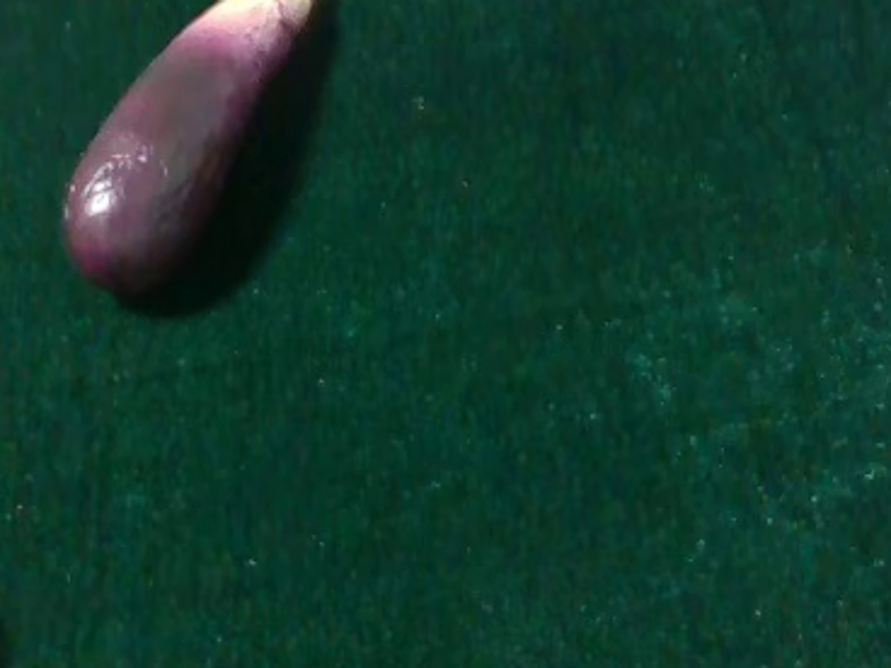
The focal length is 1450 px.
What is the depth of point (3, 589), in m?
0.42
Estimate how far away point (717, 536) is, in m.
0.42
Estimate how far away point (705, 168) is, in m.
0.51
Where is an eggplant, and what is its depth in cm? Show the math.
Location: (144, 189)
Edge pixels: (130, 87), (240, 143)
Apparent size = √((240 − 130)² + (143 − 87)²) = 123 px
Actual size ≈ 4.1 cm
Depth = focal length × actual size ÷ apparent size = 1450 × 4.1 ÷ 123 = 48.3 cm
